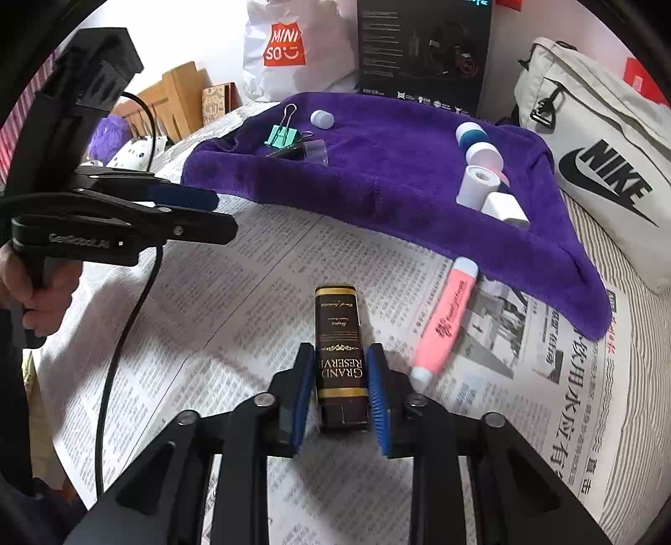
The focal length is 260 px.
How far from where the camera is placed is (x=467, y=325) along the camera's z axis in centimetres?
13.4

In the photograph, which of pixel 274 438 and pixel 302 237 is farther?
pixel 302 237

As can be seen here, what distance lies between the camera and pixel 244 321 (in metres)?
0.14

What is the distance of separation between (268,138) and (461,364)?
30.2cm

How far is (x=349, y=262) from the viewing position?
16.2 cm

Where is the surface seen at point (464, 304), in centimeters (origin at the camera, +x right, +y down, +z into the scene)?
(6.7, 1.0, 12.9)

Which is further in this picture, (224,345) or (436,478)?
(224,345)

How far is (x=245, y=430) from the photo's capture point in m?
0.06

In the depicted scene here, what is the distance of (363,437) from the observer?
10.2cm

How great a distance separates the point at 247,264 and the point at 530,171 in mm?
292

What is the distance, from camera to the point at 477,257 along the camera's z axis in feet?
0.48

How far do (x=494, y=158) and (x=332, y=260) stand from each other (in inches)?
6.97

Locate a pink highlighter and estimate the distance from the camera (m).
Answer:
(445,323), 0.123 m

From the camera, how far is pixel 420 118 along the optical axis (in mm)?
260

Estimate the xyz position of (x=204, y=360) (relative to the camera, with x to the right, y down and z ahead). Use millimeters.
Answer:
(-75, 41, 123)

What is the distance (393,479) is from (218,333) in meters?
0.12

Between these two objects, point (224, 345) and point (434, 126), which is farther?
point (434, 126)

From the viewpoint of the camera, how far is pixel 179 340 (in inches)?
5.12
